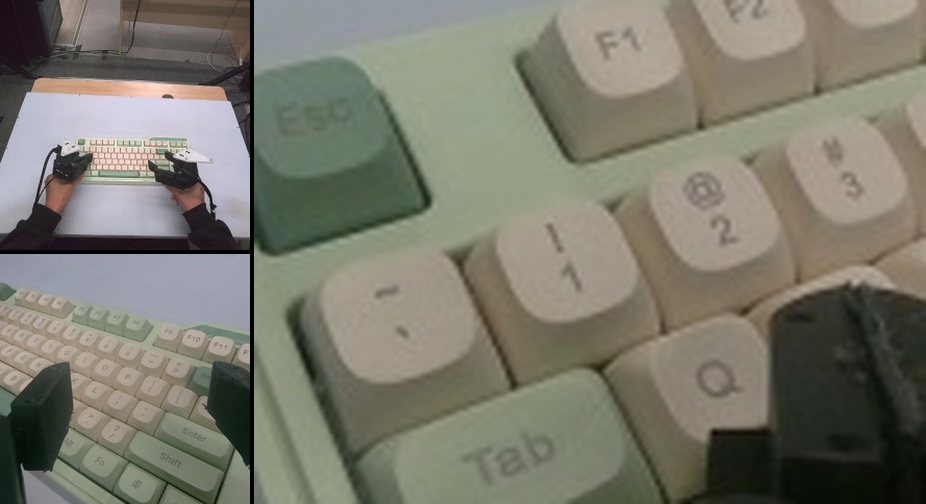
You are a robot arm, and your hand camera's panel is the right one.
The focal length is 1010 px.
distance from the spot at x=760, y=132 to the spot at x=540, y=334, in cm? 4.5 cm
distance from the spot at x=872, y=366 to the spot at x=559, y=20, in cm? 6.6 cm
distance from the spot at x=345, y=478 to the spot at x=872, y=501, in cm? 5.7 cm
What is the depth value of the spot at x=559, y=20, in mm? 130 mm
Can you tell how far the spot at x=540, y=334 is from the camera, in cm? 10.9 cm
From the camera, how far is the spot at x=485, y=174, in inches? 5.1 in
